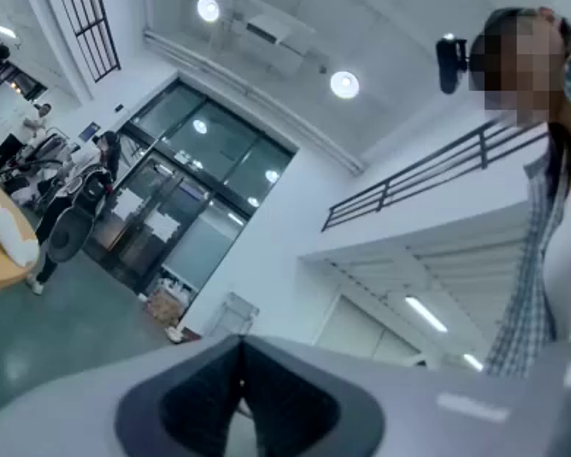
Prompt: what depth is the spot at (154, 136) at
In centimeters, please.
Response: 239.0 centimeters

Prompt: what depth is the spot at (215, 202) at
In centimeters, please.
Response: 261.1 centimeters

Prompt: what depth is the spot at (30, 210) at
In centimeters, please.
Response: 136.8 centimeters

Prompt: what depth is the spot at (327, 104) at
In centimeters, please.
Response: 293.8 centimeters

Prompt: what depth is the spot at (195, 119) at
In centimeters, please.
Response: 270.1 centimeters

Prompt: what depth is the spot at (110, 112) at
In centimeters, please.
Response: 202.0 centimeters

